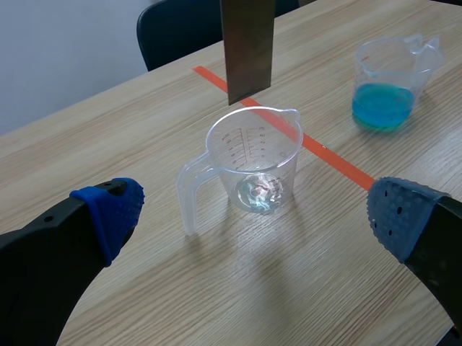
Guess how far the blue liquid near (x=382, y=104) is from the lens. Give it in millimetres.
359 mm.
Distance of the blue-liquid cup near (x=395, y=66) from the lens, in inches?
The depth is 15.2 in.
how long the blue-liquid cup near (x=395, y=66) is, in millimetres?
116 mm or so.
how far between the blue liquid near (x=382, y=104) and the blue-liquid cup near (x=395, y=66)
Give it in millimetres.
About 74 mm, straight-line.
